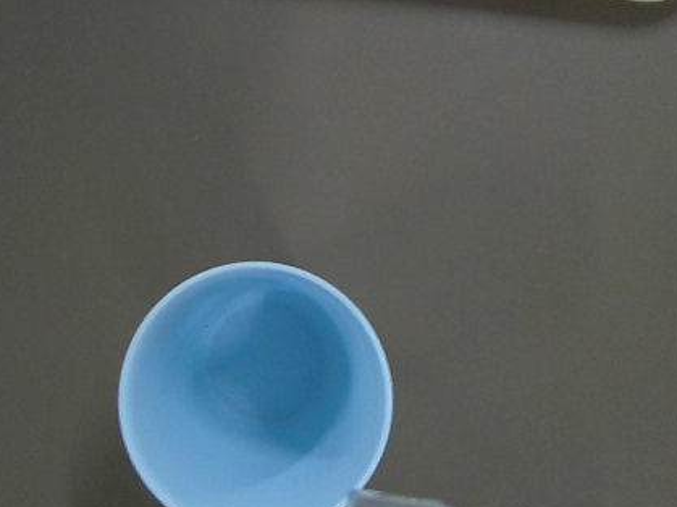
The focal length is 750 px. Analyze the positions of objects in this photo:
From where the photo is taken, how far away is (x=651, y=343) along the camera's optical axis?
301 millimetres

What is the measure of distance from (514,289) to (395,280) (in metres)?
0.046

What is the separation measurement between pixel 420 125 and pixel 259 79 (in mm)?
67

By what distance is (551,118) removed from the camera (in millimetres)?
300

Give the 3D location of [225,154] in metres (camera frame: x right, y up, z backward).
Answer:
(-0.045, 0.039, -0.292)

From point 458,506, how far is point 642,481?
70 mm

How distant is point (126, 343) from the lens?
289mm

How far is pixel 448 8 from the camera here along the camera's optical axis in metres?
0.298

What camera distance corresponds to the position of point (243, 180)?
29.2 cm

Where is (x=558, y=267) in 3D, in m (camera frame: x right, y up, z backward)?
(0.085, -0.005, -0.299)

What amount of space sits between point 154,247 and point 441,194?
0.115 meters

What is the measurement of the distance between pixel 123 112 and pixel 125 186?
0.030 meters

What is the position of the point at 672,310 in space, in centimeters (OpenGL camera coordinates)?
(12.8, -2.2, -30.2)

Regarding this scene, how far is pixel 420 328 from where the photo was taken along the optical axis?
11.65 inches

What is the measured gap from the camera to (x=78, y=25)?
0.289 metres

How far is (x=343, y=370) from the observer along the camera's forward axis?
0.910ft

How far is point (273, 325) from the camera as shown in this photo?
0.288 m
